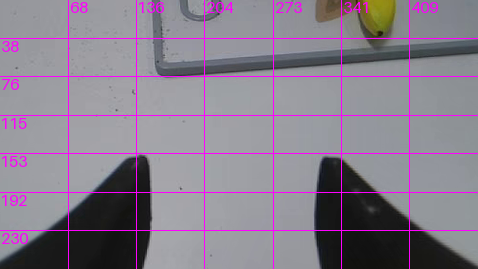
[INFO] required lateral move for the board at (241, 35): right
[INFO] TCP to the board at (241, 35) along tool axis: 33 centimetres
